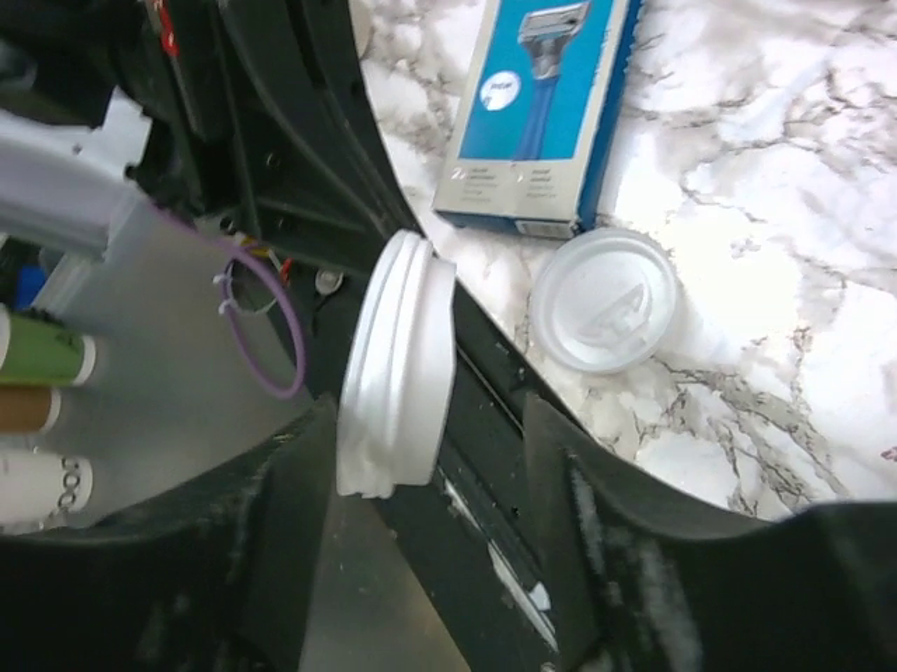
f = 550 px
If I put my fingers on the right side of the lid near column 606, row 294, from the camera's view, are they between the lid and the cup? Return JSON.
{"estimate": "no"}
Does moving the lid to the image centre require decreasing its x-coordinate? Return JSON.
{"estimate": "yes"}
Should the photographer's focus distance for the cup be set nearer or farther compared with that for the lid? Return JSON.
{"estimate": "farther"}
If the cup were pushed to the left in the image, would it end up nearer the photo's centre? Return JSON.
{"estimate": "no"}
